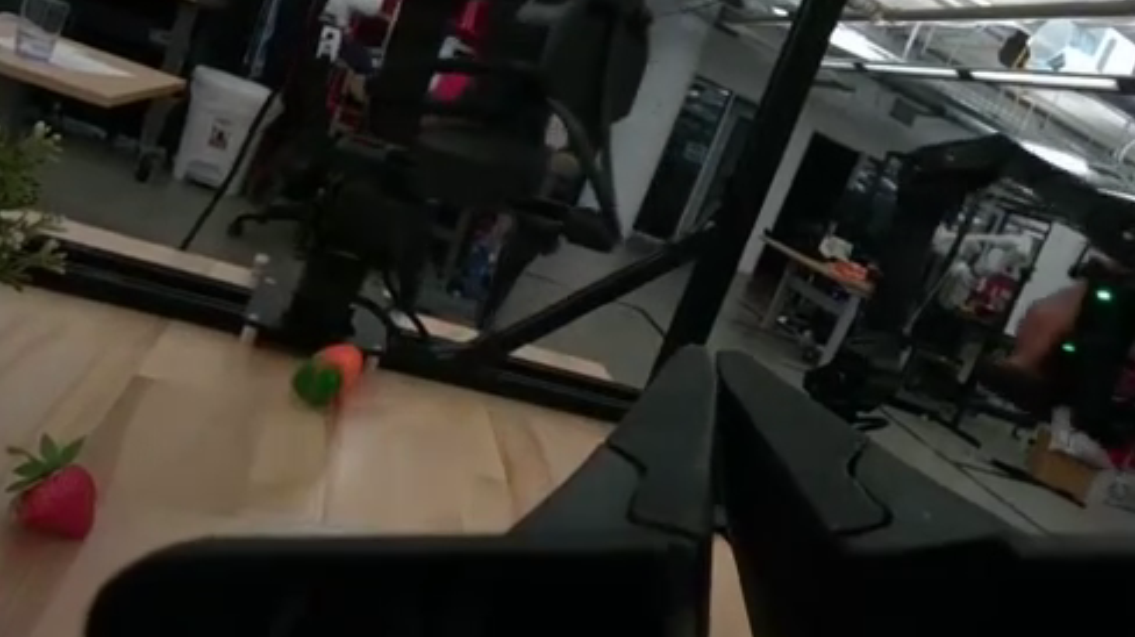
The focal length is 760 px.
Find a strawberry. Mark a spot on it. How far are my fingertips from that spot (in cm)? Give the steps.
Where the fingertips would meet: pixel (716, 391), depth ~ 11.0 cm
Strawberry: pixel (54, 484), depth ~ 37.5 cm
Forward = object depth - fingertip depth = 37.5 - 11.0 = 26.5 cm
Right of the fingertips ~ -30.8 cm
Down from the fingertips ~ 9.4 cm
Distance = sqrt(forward**2 + right**2 + down**2) = sqrt(26.5**2 + (-30.8)**2 + 9.4**2) = 41.7 cm
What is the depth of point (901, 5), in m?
5.18
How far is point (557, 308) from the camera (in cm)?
77.2
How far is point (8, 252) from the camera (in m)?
0.37
